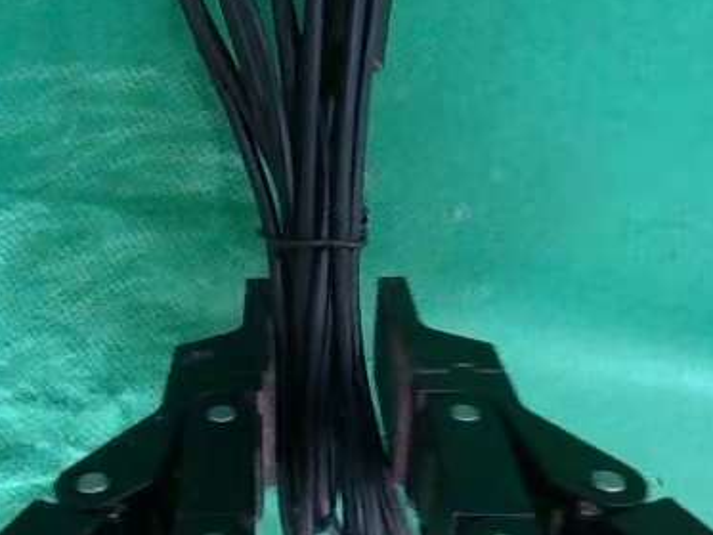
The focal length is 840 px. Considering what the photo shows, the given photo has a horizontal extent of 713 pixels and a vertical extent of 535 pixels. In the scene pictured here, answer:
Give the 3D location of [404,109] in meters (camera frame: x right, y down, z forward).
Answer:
(0.009, -0.031, 0.170)

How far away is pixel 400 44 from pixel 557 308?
0.072 meters

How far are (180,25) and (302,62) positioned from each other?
24 mm

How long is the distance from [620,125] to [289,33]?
7.8 centimetres

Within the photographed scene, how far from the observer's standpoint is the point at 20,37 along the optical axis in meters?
0.143

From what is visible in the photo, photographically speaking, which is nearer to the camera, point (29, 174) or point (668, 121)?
point (29, 174)

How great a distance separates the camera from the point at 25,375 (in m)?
0.160

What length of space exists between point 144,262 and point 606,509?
100 mm

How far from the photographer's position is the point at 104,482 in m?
0.097

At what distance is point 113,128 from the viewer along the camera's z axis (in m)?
0.153

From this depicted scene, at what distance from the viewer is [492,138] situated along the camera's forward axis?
178mm

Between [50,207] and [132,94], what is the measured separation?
2.6cm

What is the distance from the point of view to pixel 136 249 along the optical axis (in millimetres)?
161

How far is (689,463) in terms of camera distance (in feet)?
0.743

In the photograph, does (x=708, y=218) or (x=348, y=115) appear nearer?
(x=348, y=115)

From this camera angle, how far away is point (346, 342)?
0.474 feet

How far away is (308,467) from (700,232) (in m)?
0.114

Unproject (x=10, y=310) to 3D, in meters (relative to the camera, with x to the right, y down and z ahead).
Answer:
(-0.067, 0.008, 0.156)

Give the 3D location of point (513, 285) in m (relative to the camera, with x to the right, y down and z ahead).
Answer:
(0.035, 0.004, 0.191)

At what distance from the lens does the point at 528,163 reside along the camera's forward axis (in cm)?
18.3
